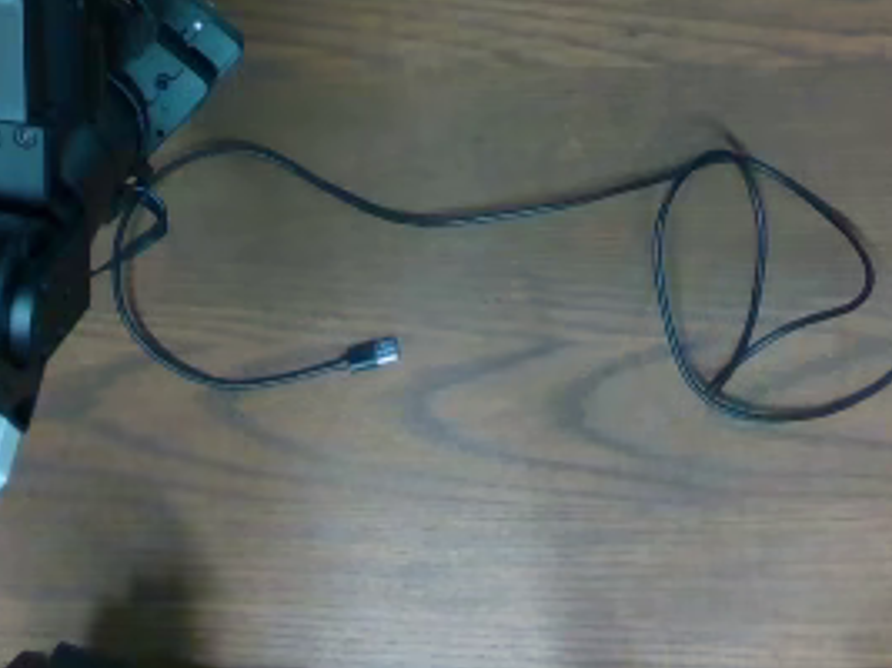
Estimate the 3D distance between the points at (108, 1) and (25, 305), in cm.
17.9
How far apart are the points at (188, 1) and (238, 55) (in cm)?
3.0
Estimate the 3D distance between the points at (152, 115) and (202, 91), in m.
0.024
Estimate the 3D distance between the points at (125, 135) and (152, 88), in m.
0.034
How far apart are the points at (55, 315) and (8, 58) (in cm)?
8.4
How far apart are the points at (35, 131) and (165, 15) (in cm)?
14.7
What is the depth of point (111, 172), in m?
0.573
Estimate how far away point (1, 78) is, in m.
0.491
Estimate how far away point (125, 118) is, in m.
0.603
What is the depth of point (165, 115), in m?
0.629
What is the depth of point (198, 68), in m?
0.627
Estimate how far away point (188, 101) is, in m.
0.627
